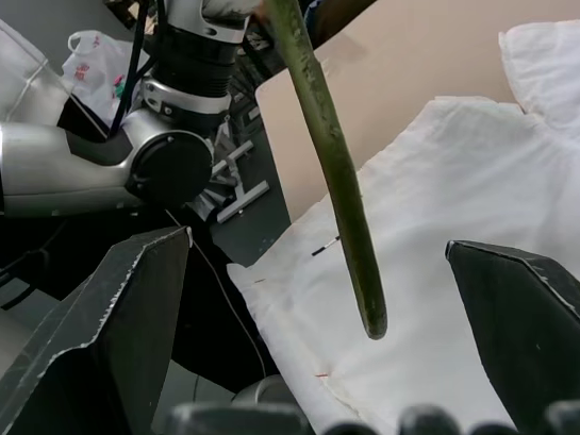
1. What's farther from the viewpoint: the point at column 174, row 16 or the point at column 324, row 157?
the point at column 174, row 16
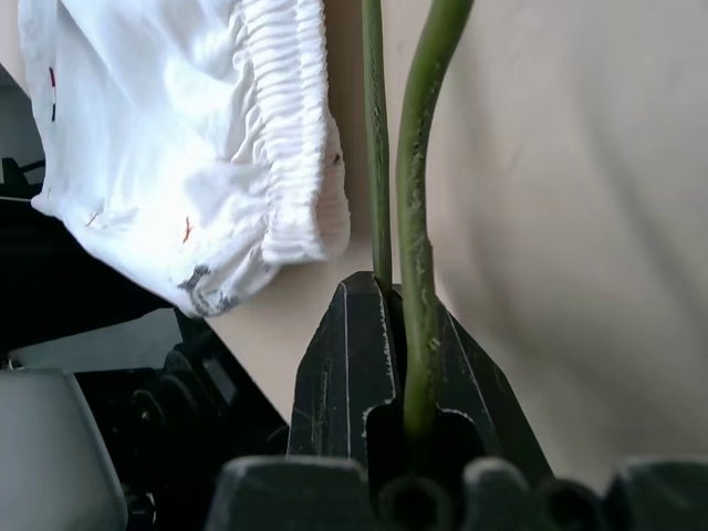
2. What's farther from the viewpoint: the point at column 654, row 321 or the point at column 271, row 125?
the point at column 271, row 125
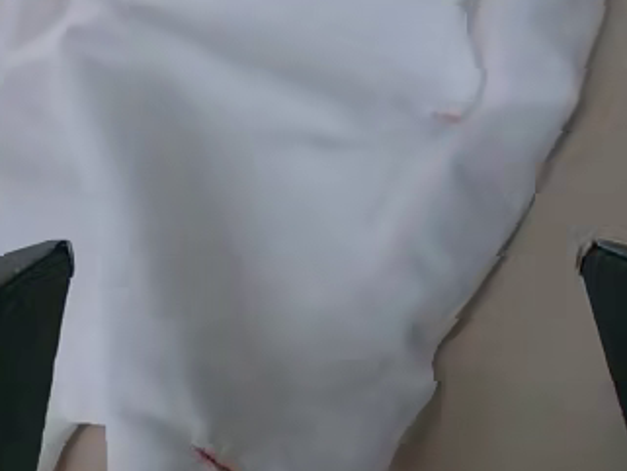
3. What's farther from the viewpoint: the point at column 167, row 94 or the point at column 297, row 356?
the point at column 167, row 94
